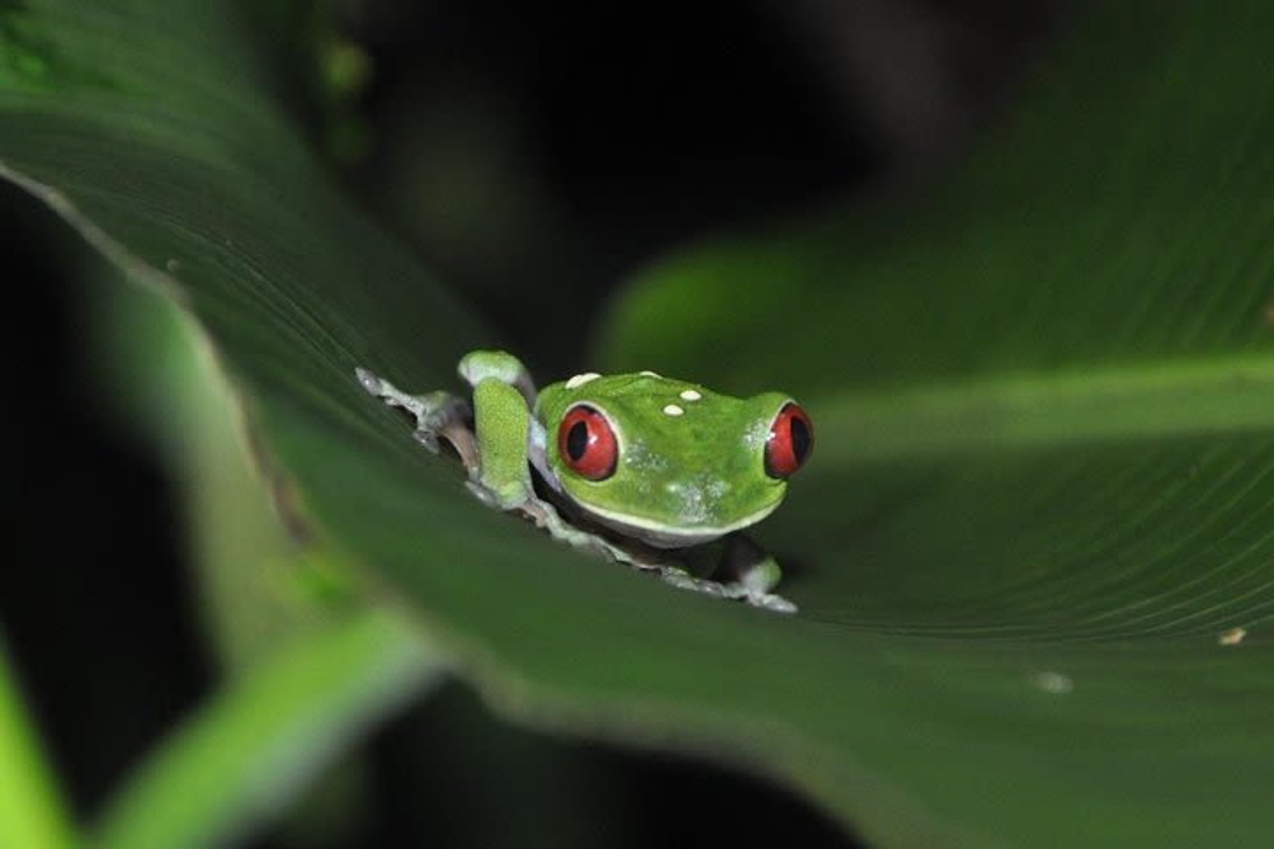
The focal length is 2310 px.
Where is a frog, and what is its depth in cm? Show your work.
Location: (625, 464)
Edges: (360, 382), (774, 510)
Size in pixels = sqrt((774 - 360)^2 + (510 - 382)^2) = 433 px
True size ≈ 3.3 cm
Depth = focal length * true size / size in pixels = 2310 * 3.3 / 433 = 17.6 cm
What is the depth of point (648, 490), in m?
0.174
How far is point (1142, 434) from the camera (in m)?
0.187
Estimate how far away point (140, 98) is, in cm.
17.4
